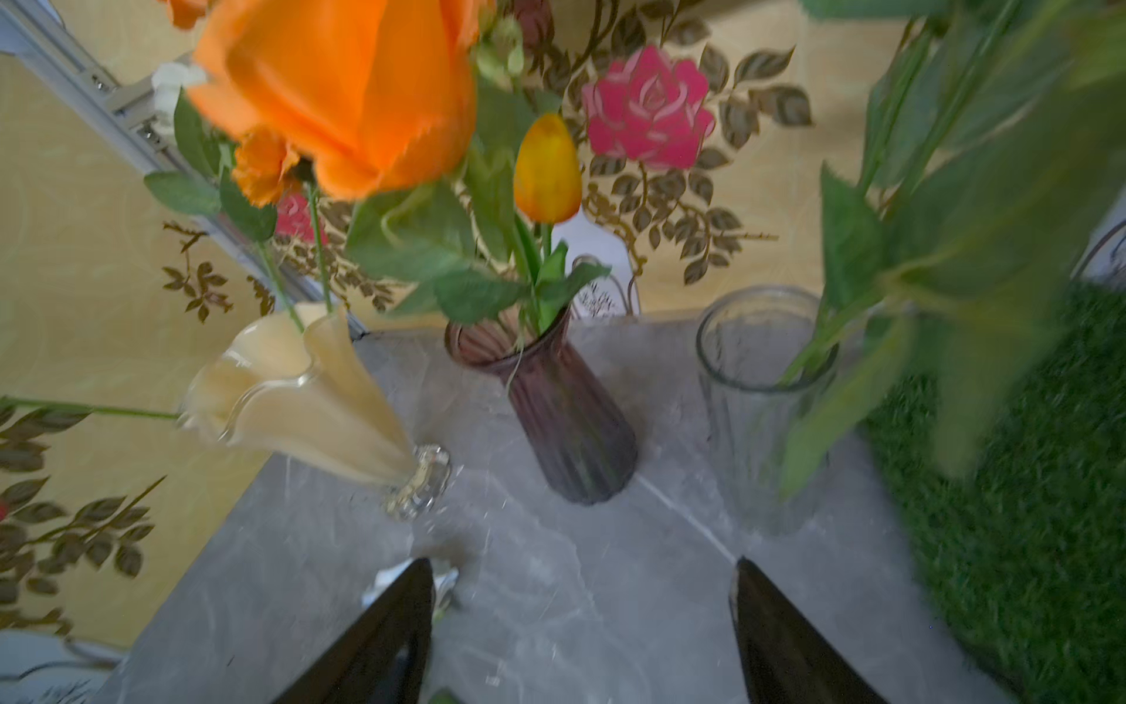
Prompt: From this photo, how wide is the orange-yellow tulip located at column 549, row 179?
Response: 0.030 meters.

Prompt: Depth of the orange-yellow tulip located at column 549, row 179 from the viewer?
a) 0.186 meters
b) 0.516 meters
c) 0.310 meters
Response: a)

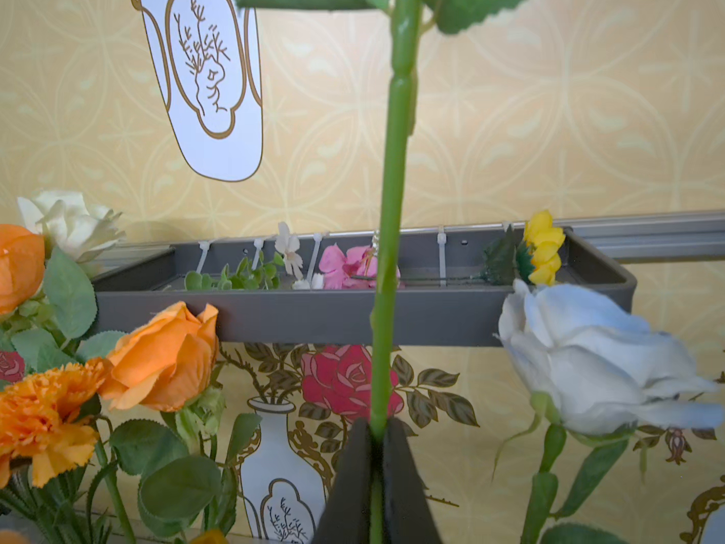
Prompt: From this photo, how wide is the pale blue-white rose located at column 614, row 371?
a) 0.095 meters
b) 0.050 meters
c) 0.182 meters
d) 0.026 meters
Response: b)

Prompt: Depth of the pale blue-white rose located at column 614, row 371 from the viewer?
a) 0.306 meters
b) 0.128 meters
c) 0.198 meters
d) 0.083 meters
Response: b)

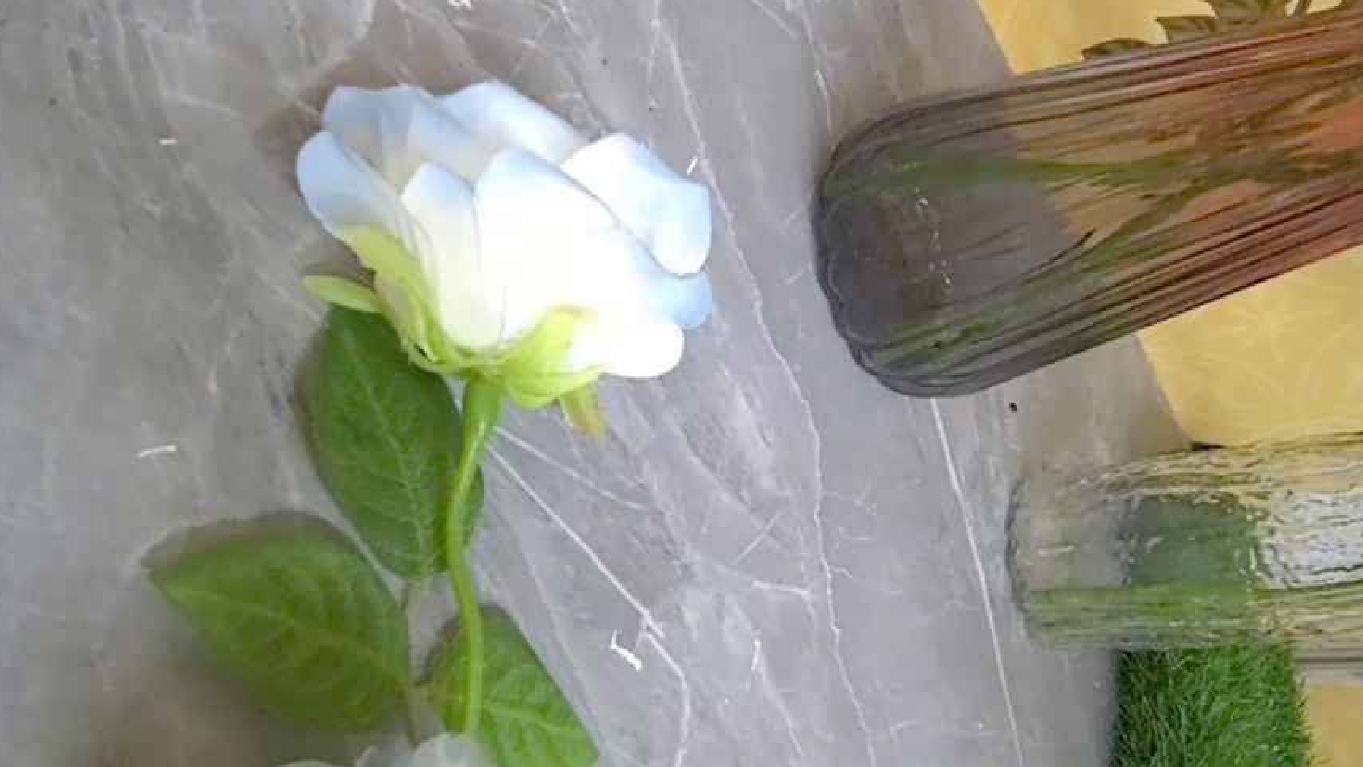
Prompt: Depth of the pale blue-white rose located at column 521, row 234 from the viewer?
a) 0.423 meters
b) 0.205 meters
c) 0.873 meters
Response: b)

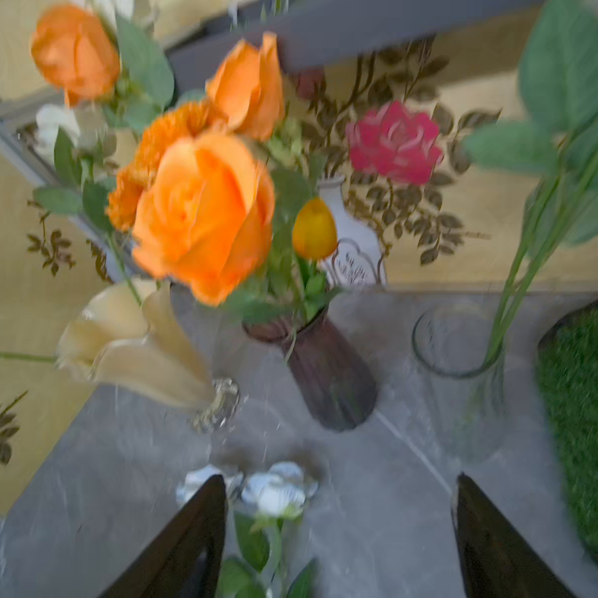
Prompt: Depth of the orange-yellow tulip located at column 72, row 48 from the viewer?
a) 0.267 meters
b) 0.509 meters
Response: a)

